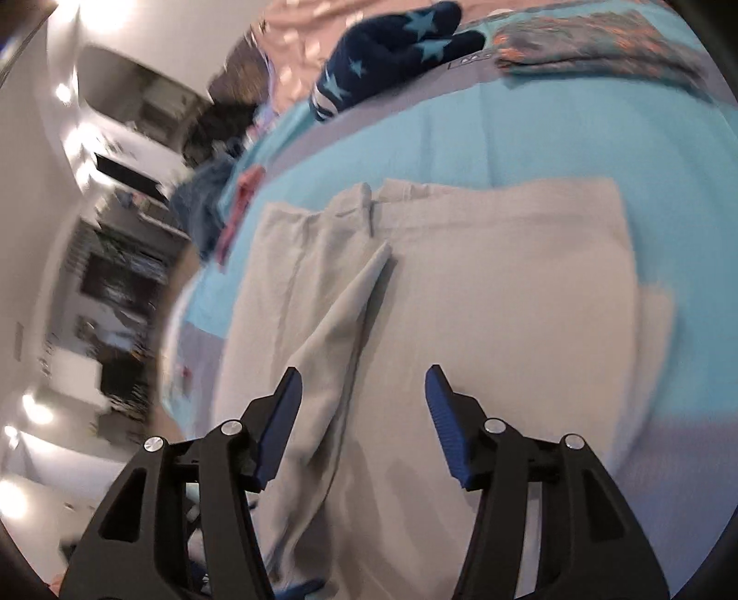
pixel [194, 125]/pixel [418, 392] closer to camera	Pixel [418, 392].
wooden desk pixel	No wooden desk in view.
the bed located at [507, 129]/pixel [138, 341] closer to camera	The bed located at [507, 129].
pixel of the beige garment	[485, 300]
